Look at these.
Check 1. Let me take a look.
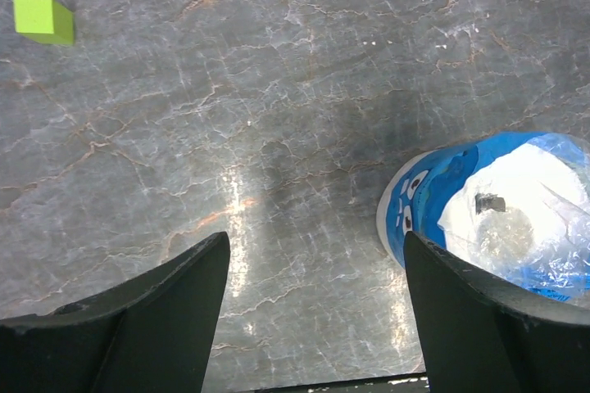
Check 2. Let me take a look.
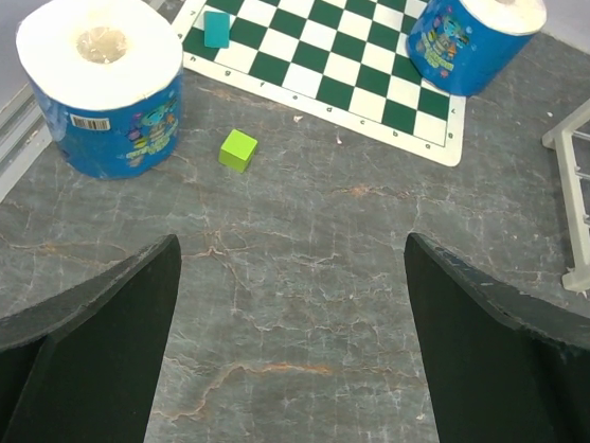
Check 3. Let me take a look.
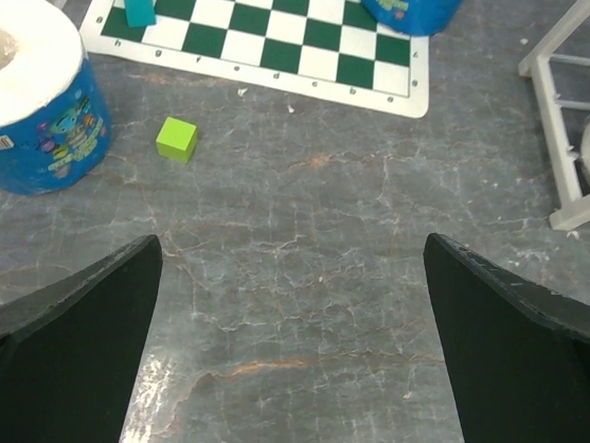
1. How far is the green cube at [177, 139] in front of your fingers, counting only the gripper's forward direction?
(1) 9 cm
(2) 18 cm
(2) 18 cm
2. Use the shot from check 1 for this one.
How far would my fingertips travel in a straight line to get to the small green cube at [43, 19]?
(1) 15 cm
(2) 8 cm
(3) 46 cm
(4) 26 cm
(4) 26 cm
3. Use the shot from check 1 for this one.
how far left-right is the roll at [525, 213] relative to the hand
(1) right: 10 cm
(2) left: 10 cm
(1) right: 10 cm
